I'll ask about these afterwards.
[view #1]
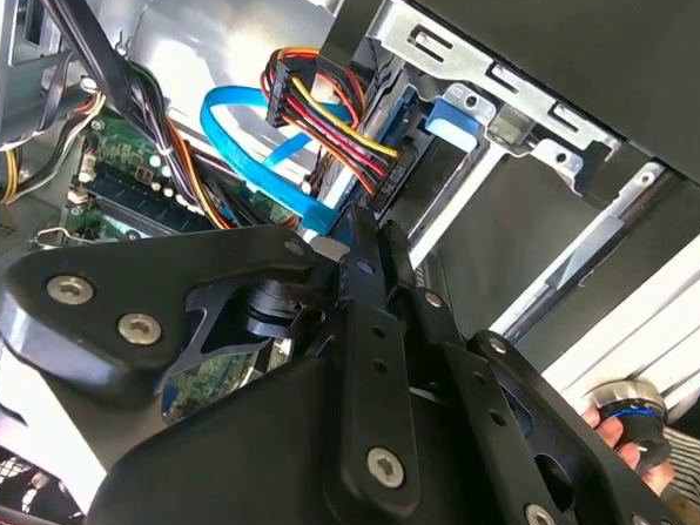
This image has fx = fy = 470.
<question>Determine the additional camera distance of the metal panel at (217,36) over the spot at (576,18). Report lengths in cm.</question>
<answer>16.6 cm</answer>
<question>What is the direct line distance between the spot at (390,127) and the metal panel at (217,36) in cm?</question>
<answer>17.9 cm</answer>
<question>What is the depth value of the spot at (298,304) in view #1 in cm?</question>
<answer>11.4 cm</answer>
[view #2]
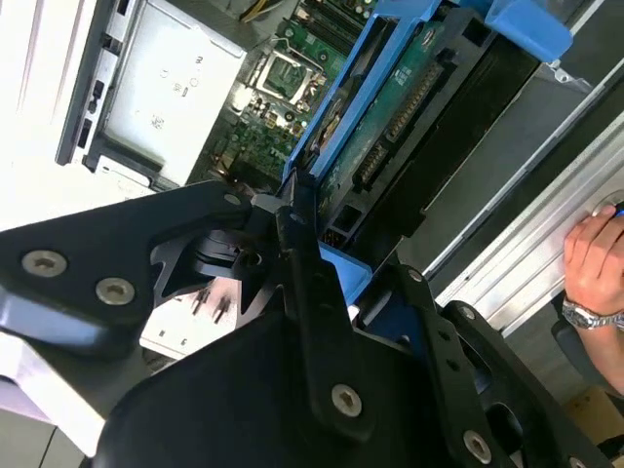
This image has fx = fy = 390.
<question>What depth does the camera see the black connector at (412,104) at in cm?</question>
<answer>11.5 cm</answer>
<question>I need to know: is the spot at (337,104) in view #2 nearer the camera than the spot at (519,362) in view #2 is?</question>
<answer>No</answer>
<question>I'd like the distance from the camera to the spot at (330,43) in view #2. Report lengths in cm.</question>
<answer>40.4 cm</answer>
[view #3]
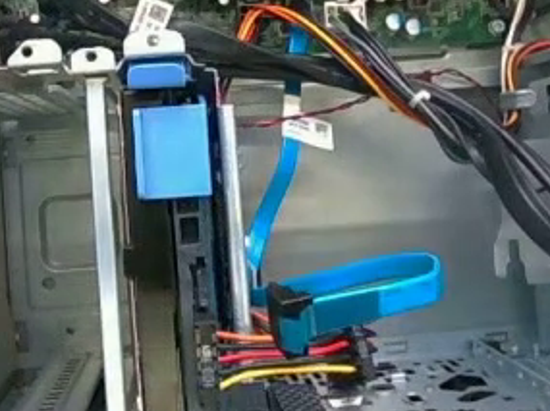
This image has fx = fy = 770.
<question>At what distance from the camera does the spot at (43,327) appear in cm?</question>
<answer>36.5 cm</answer>
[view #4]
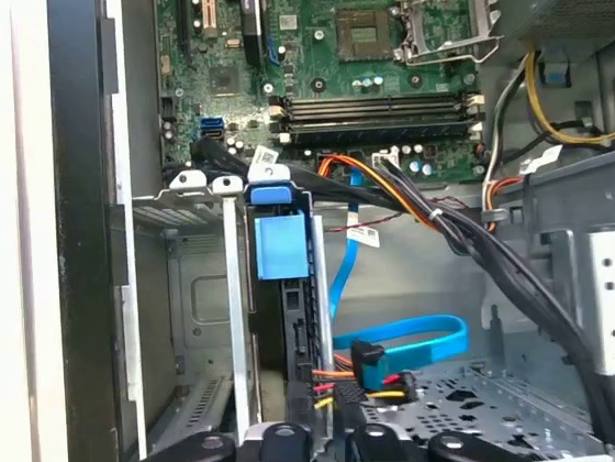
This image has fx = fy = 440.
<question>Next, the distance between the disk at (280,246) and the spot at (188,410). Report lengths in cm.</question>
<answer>12.8 cm</answer>
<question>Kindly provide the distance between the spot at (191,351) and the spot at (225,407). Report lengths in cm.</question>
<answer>8.6 cm</answer>
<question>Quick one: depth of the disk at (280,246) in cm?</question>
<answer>18.3 cm</answer>
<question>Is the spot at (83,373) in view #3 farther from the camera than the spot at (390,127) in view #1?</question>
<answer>Yes</answer>
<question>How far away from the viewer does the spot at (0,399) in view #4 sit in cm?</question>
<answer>31.6 cm</answer>
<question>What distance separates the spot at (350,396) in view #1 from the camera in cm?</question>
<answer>7.5 cm</answer>
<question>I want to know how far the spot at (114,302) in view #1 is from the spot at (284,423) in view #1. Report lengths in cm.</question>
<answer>3.4 cm</answer>
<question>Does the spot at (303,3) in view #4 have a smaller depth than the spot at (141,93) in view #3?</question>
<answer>No</answer>
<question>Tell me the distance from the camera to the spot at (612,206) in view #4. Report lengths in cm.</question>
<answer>21.9 cm</answer>
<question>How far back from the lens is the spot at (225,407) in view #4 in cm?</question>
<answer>25.0 cm</answer>
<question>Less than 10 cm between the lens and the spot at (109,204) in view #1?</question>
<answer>No</answer>
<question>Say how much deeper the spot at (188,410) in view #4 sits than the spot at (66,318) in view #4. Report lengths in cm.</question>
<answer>8.7 cm</answer>
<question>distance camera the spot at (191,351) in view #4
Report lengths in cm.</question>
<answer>32.5 cm</answer>
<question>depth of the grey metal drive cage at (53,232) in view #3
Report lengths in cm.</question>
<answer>36.6 cm</answer>
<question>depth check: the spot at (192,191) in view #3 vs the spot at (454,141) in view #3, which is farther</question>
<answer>The spot at (454,141) in view #3</answer>
